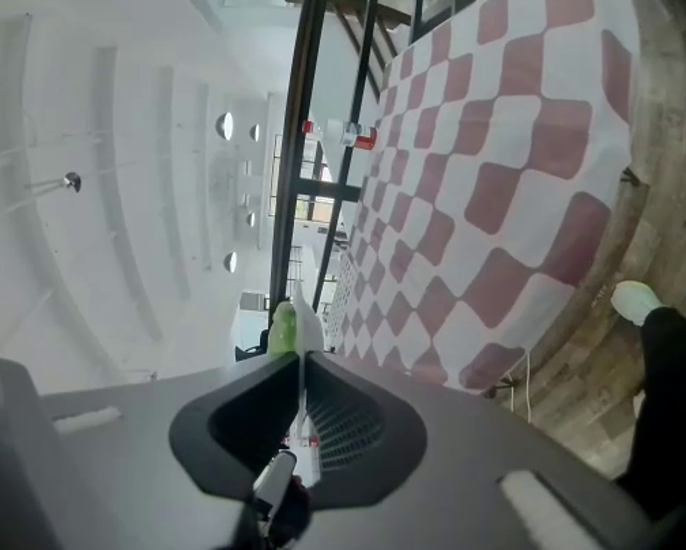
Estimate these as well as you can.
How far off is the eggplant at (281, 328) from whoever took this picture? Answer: 4.6 inches
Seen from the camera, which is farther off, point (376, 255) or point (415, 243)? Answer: point (376, 255)
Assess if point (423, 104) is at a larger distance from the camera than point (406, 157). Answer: no
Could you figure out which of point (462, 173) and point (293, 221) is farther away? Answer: point (293, 221)
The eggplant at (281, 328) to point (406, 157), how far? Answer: 18.6 inches
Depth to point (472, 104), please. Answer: 9.4 inches
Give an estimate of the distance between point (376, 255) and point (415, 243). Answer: 6.9 inches
